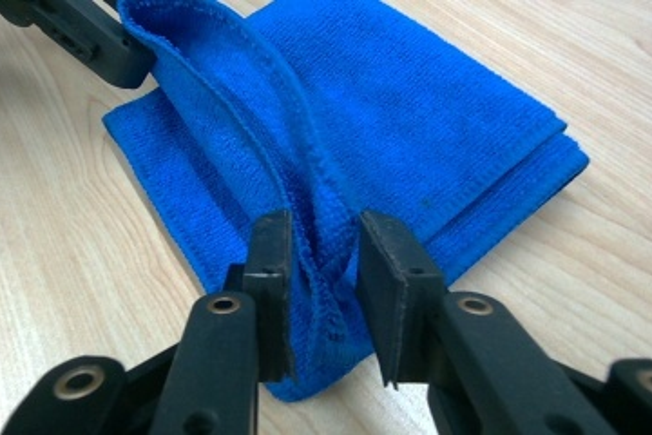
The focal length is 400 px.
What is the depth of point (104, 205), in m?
0.17
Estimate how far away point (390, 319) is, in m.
0.07
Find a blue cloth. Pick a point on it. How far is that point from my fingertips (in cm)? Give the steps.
Where the fingertips would meet: at (321, 240), depth ~ 11.2 cm
Blue cloth: at (316, 77), depth ~ 17.0 cm
Forward = object depth - fingertip depth = 17.0 - 11.2 = 5.8 cm
Right of the fingertips ~ 0.2 cm
Down from the fingertips ~ -6.7 cm
Total distance = sqrt(forward**2 + right**2 + down**2) = sqrt(5.8**2 + 0.2**2 + (-6.7)**2) = 8.9 cm
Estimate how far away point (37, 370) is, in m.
0.14
